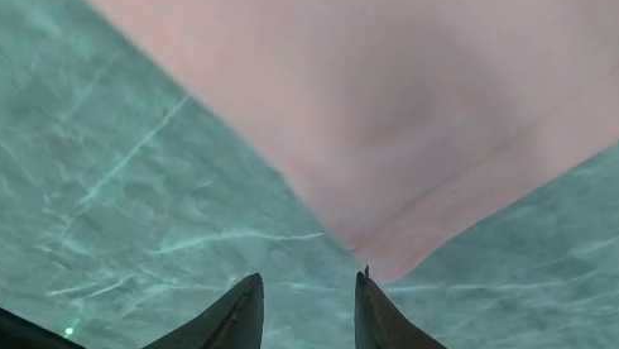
> Check: the pink cloth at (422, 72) lies to the left of the end effector? (Y/N)
N
> How far must you still advance to be level with the pink cloth? No need to be exact. Answer in a sentence.
It's 54 mm.
